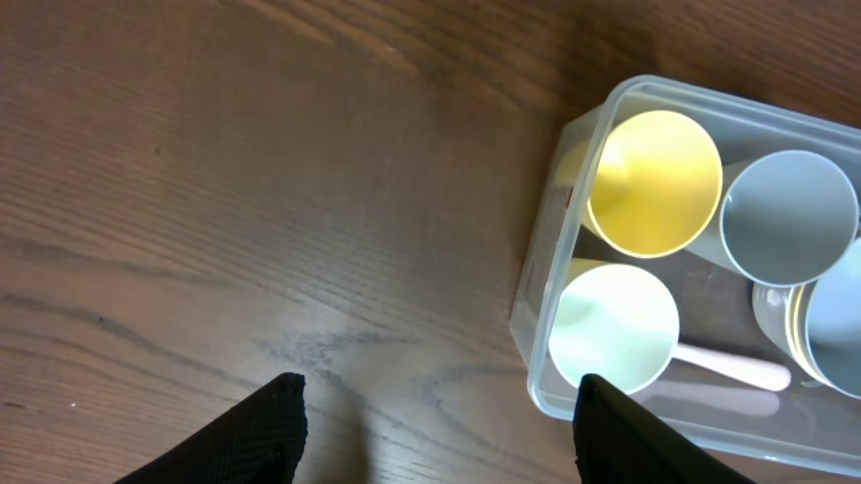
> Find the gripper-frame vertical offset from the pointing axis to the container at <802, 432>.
down 185 millimeters
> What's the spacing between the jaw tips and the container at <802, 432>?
354 millimeters
